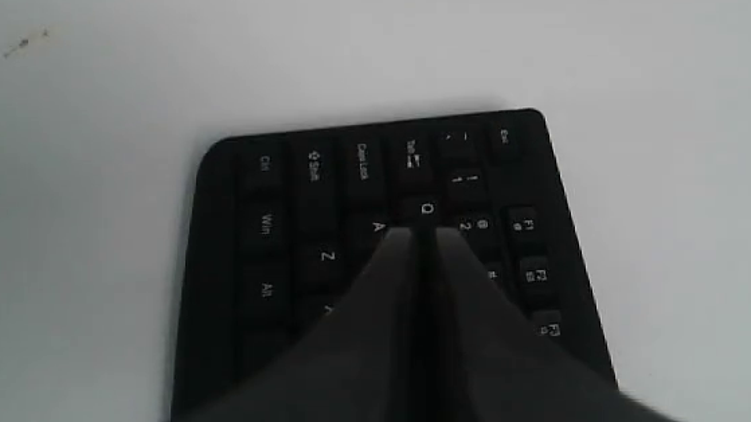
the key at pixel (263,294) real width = 1.7 cm
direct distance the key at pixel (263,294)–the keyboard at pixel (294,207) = 3.4 cm
